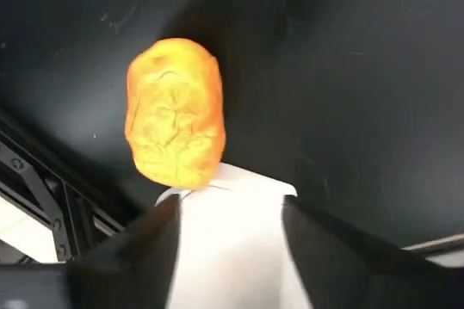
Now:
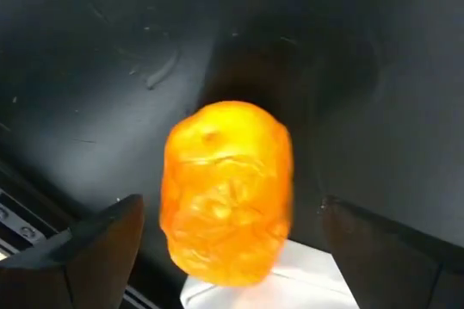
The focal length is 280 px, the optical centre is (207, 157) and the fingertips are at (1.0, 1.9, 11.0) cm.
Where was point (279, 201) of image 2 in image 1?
[209, 109]
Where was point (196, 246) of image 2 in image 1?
[152, 149]
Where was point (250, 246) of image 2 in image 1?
[192, 145]
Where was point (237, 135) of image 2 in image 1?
[174, 57]
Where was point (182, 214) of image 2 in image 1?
[139, 121]
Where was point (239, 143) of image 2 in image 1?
[176, 62]
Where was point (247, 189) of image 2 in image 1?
[183, 95]
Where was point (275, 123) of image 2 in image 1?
[206, 53]
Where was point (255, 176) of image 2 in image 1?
[188, 84]
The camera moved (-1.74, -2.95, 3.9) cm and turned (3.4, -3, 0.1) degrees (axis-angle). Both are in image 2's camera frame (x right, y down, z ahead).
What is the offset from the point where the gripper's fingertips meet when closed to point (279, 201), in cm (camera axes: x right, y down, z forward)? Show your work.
Match in image 1: (209, 109)
Lens distortion: small
With the camera's turn undone = (209, 109) rotated by (-3.4, 3, -0.1) degrees = (224, 126)
Parallax in y = 126 - 201 = -75 px
Pixels from centre = 126 - 157 = -31 px
Depth = (focal length * move down - pixels from centre * move ahead) / parallax = (280 * (-2.95) - (-31) * 3.9) / (-75) = (-826 - (-120.9)) / (-75) = -705.1 / (-75) = 9.4 cm
Right of the camera = (x - centre x) * depth / focal length = (279 - 207) * 9.4 / 280 = 2.4 cm
Down from the camera = (y - centre y) * depth / focal length = (201 - 157) * 9.4 / 280 = 1.5 cm
From the fingertips = (right, down, depth) - fingertips = (2.4, 1.5, 9.4) - (1.0, 1.9, 11.0) = (1.4, -0.4, -1.6) cm
Between the fingers? yes
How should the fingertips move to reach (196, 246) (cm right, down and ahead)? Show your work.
Match in image 1: (152, 149)
Lens distortion: small
With the camera's turn undone = (152, 149) rotated by (-3.4, 3, -0.1) degrees = (167, 166)
Parallax in y = 166 - 246 = -80 px
Pixels from centre = 166 - 157 = 9 px
Depth = (focal length * move down - pixels from centre * move ahead) / parallax = (280 * (-2.95) - 9 * 3.9) / (-80) = (-826 - 35.1) / (-80) = -861.1 / (-80) = 10.8 cm
Right of the camera = (x - centre x) * depth / focal length = (196 - 207) * 10.8 / 280 = -0.4 cm
Down from the camera = (y - centre y) * depth / focal length = (246 - 157) * 10.8 / 280 = 3.4 cm
From the fingertips = (right, down, depth) - fingertips = (-0.4, 3.4, 10.8) - (1.0, 1.9, 11.0) = (-1.4, 1.5, -0.2) cm
Between the fingers? maybe
